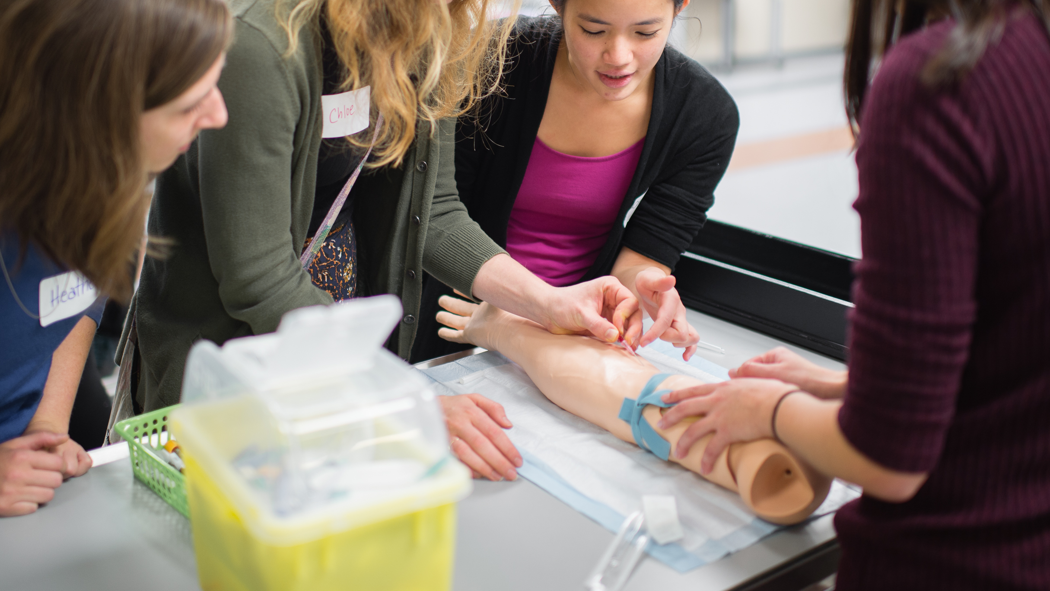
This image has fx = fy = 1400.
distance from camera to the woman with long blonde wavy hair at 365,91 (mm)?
Its depth is about 1607 millimetres.
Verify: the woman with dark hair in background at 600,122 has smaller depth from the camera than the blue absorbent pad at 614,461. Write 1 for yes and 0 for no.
0
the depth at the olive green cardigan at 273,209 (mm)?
About 1494 millimetres.
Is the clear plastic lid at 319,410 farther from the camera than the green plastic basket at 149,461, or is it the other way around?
Probably the green plastic basket.
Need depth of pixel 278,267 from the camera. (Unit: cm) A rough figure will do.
Looks like 151 centimetres.
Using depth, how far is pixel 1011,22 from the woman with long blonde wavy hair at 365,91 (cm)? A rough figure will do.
Roughly 74 centimetres in a straight line.
